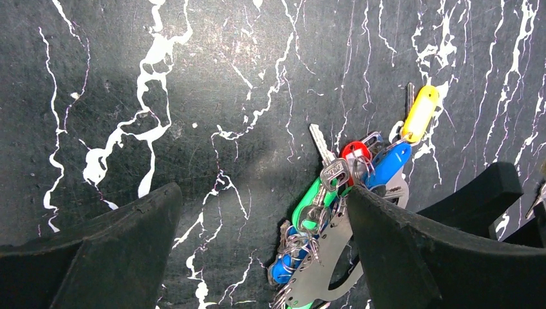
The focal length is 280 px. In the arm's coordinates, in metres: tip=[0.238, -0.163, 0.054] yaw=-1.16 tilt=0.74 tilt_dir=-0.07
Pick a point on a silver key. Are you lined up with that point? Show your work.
Silver key: at (334, 170)
Spot straight below the gripper: (241, 171)
Gap right in the image ≈ 0.070 m
Gap up in the image ≈ -0.005 m
Image right, in the arm's axes = (cos(yaw), sin(yaw)) = (cos(-1.16), sin(-1.16)) = (0.399, -0.917)
Image up, in the arm's axes = (-sin(yaw), cos(yaw)) = (0.917, 0.399)
Move = gap right × image right + gap up × image up = 0.070 × (0.399, -0.917) + (-0.005) × (0.917, 0.399) = (0.023, -0.066) m
Target = tip + move = (0.238, -0.163) + (0.023, -0.066) = (0.261, -0.229) m
Length of the move = √(0.023² + (-0.066)²) = 0.070 m
Lined up (within 0.02 m)? 0.070 ≥ 0.02, so no
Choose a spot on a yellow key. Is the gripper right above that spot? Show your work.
Yellow key: at (420, 115)
Spot straight below the gripper: (241, 171)
Gap right in the image ≈ 0.151 m
Gap up in the image ≈ 0.032 m
Image right, in the arm's axes = (cos(yaw), sin(yaw)) = (cos(-1.16), sin(-1.16)) = (0.399, -0.917)
Image up, in the arm's axes = (-sin(yaw), cos(yaw)) = (0.917, 0.399)
Move = gap right × image right + gap up × image up = 0.151 × (0.399, -0.917) + 0.032 × (0.917, 0.399) = (0.090, -0.126) m
Target = tip + move = (0.238, -0.163) + (0.090, -0.126) = (0.328, -0.289) m
Length of the move = √(0.090² + (-0.126)²) = 0.155 m
Lined up (within 0.02 m)? 0.155 ≥ 0.02, so no
